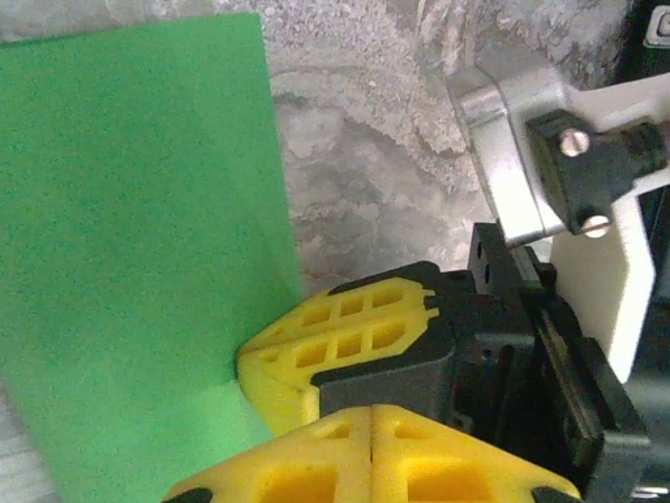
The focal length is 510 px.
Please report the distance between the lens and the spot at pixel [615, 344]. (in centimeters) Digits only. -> 12.4
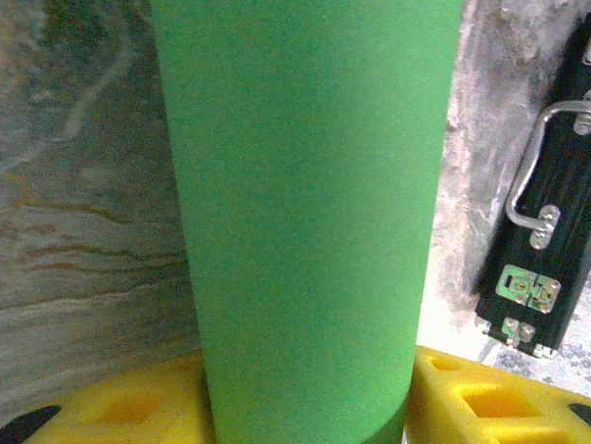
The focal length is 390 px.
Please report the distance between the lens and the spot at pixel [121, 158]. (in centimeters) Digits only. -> 7.2
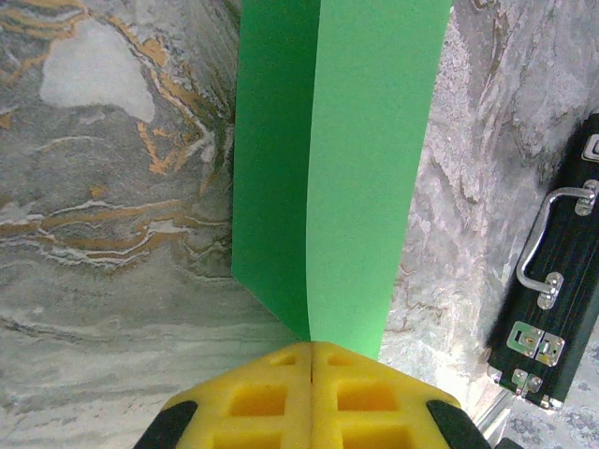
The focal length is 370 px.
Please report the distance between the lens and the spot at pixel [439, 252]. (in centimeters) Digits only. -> 21.9
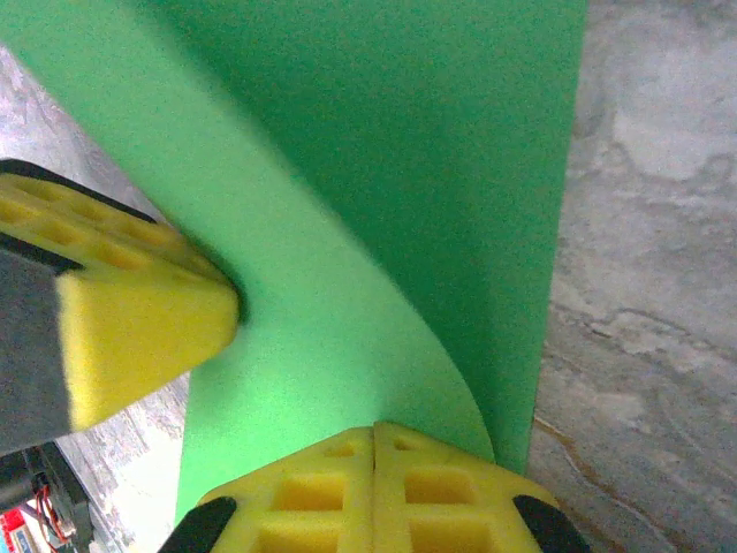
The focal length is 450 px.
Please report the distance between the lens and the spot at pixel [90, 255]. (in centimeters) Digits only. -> 9.4
